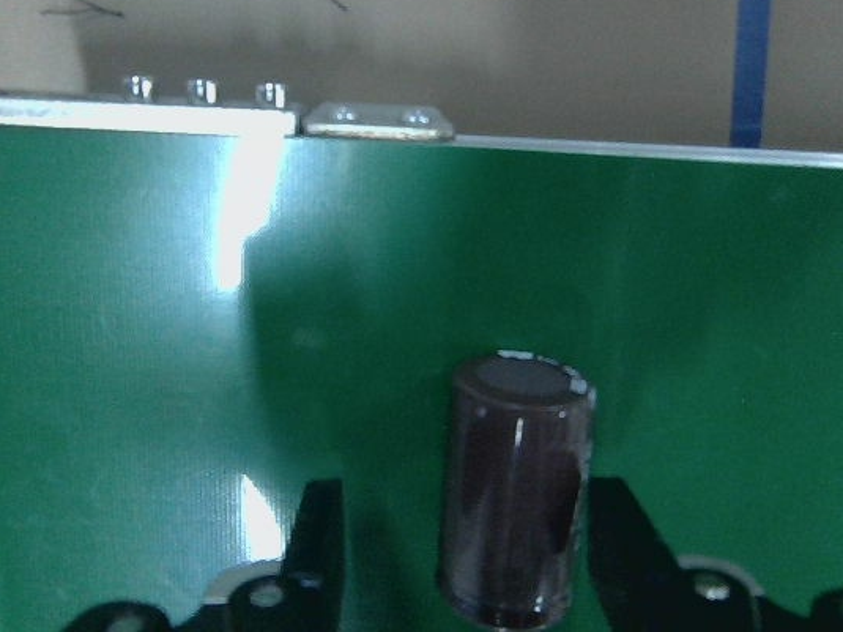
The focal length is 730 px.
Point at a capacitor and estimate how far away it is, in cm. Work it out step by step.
Pixel: (516, 494)
Endpoints: (444, 485), (583, 498)
Size in pixels = √((583 - 444)² + (498 - 485)²) = 140 px
True size ≈ 2.9 cm
Depth = focal length × true size / size in pixels = 730 × 2.9 / 140 = 15.1 cm
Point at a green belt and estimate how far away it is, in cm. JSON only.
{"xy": [103, 319], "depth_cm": 16.2}
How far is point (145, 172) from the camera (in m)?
0.155
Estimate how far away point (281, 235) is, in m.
0.159
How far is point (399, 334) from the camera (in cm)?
16.6
